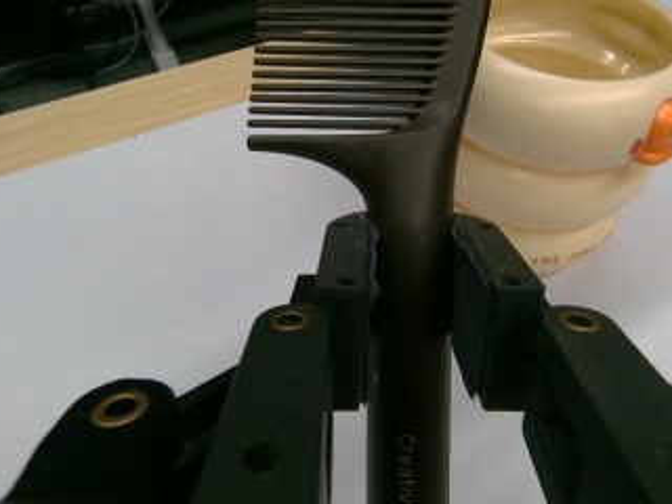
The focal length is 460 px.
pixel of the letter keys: Not in view.
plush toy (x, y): Can't see any plush toy.
